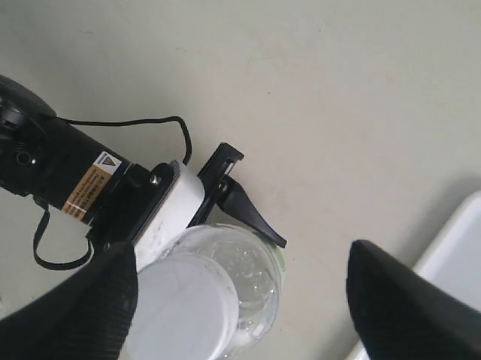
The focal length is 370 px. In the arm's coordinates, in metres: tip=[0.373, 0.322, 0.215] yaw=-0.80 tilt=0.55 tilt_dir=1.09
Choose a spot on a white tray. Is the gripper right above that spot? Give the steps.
White tray: pixel (449, 262)
Spot straight below the gripper: (262, 255)
Gap right in the picture: about 0.146 m
Gap up in the picture: about -0.013 m
Picture right, in the arm's axes = (cos(yaw), sin(yaw)) = (cos(-0.80), sin(-0.80)) = (0.697, -0.717)
Picture up, in the arm's axes = (-sin(yaw), cos(yaw)) = (0.717, 0.697)
Move = gap right * picture right + gap up * picture up = 0.146 * (0.697, -0.717) + (-0.013) * (0.717, 0.697) = (0.092, -0.114) m
Target = tip + move = (0.373, 0.322) + (0.092, -0.114) = (0.465, 0.208) m
Distance to move = sqrt(0.092^2 + (-0.114)^2) = 0.146 m
Lined up (within 0.02 m)? 0.146 >= 0.02, so no
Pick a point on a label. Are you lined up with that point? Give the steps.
Label: pixel (94, 180)
Spot straight below the gripper: (262, 255)
Gap right in the picture: about -0.126 m
Gap up in the picture: about 0.044 m
Picture right, in the arm's axes = (cos(yaw), sin(yaw)) = (cos(-0.80), sin(-0.80)) = (0.697, -0.717)
Picture up, in the arm's axes = (-sin(yaw), cos(yaw)) = (0.717, 0.697)
Move = gap right * picture right + gap up * picture up = -0.126 * (0.697, -0.717) + 0.044 * (0.717, 0.697) = (-0.056, 0.121) m
Target = tip + move = (0.373, 0.322) + (-0.056, 0.121) = (0.317, 0.443) m
Distance to move = sqrt((-0.056)^2 + 0.121^2) = 0.133 m
Lined up (within 0.02 m)? 0.133 >= 0.02, so no
